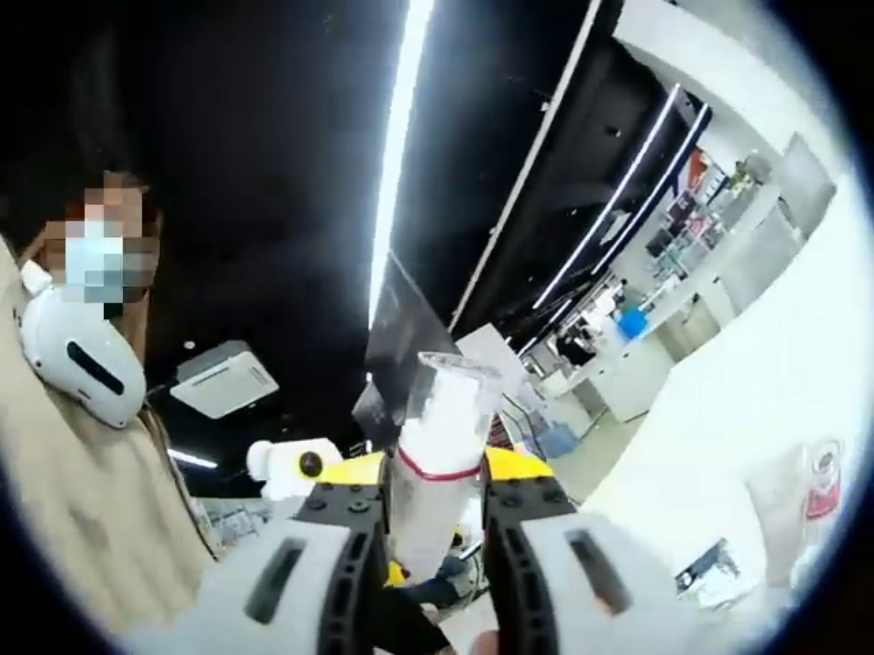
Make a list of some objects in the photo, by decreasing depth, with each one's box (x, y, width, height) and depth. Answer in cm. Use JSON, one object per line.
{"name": "white ceiling air conditioner", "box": [600, 210, 31, 36], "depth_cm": 440.4}
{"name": "black monitor", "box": [646, 229, 27, 30], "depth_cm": 355.9}
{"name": "white cabinet", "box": [546, 393, 47, 46], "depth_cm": 333.2}
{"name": "white cabinet", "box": [590, 334, 85, 88], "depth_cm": 227.3}
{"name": "white ceiling air conditioner", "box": [171, 341, 108, 78], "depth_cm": 210.7}
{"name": "white robot head", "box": [247, 438, 96, 63], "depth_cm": 18.5}

